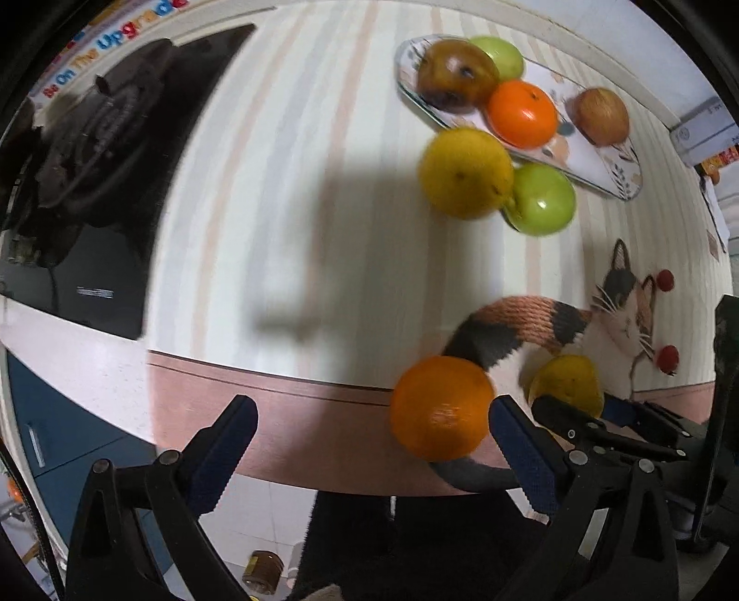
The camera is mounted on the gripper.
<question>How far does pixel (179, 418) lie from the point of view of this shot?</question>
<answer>That's 7.1in.</answer>
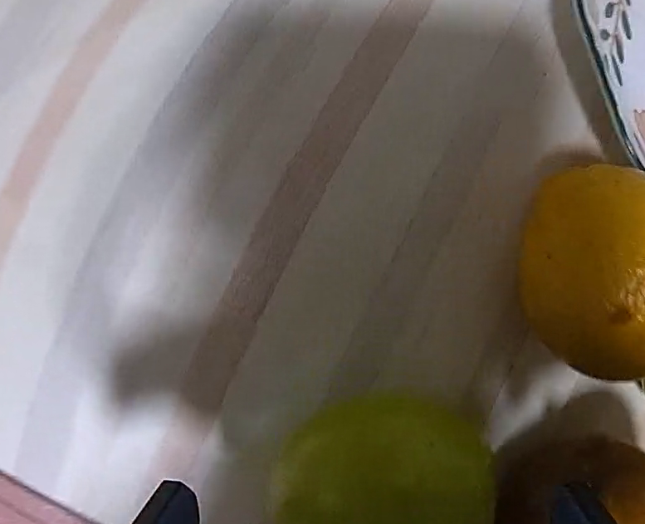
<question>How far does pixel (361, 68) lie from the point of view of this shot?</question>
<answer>That's 6.1in.</answer>
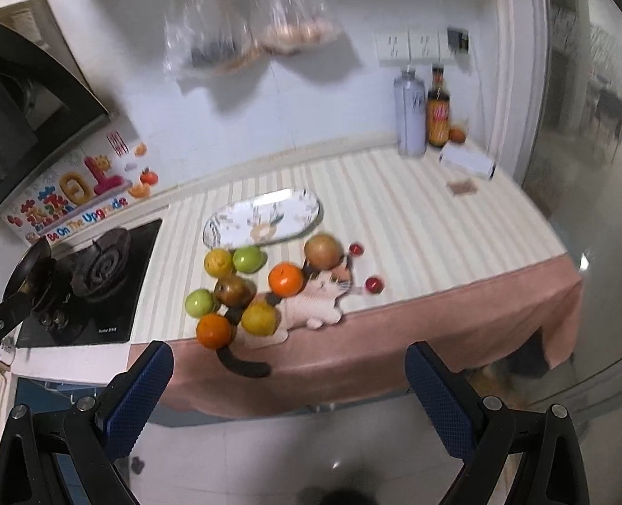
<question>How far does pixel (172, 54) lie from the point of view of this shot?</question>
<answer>That's 15.2in.</answer>
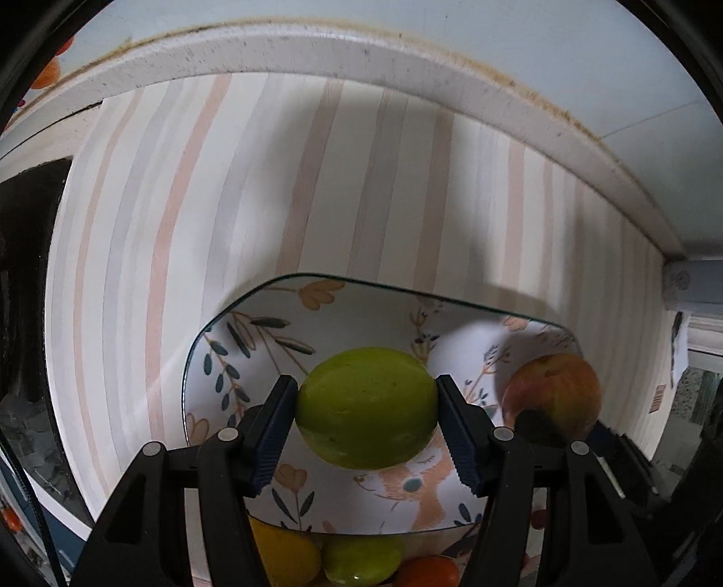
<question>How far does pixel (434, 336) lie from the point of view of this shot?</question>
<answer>That's 6.0in.</answer>
